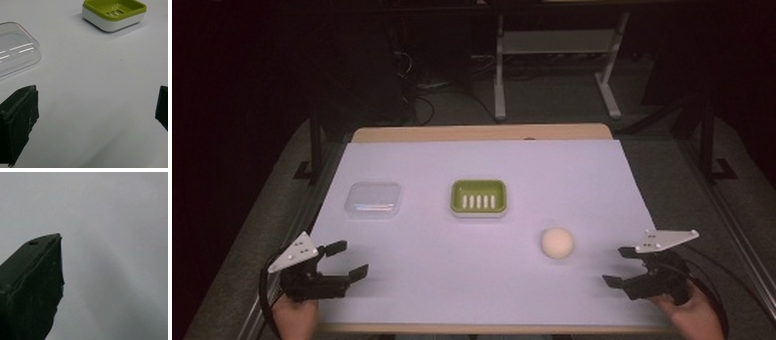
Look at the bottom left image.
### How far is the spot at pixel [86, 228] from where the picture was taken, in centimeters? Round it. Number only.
15

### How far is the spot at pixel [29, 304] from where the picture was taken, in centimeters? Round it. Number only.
7

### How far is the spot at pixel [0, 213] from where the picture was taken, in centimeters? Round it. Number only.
16

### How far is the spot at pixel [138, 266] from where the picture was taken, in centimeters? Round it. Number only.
13

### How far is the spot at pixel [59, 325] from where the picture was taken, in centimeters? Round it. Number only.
13

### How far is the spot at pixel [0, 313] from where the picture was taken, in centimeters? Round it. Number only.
7

